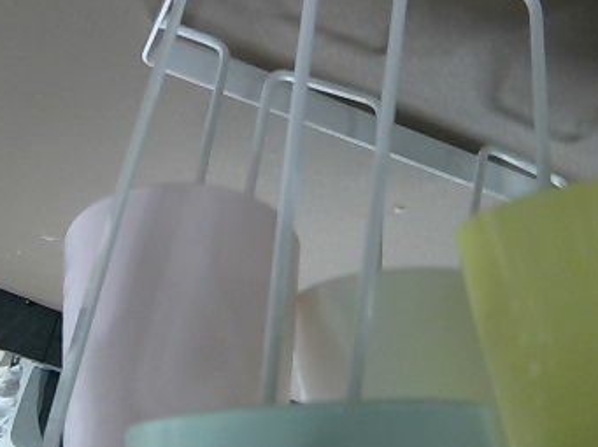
The photo places point 232,356 at a depth of 0.220 meters.
Of the two, point 74,160 and point 498,253, the one nearest the camera is point 498,253.
The camera sees point 169,134 at a depth of 0.374 meters.
The straight-line distance between point 453,372 and point 83,326 is 0.104 meters.
The distance from the camera to point 174,186 is 0.238 meters.
From the viewpoint of this photo, point 453,372 is 0.237 meters away.
Point 83,326 sits 0.210 meters from the camera.
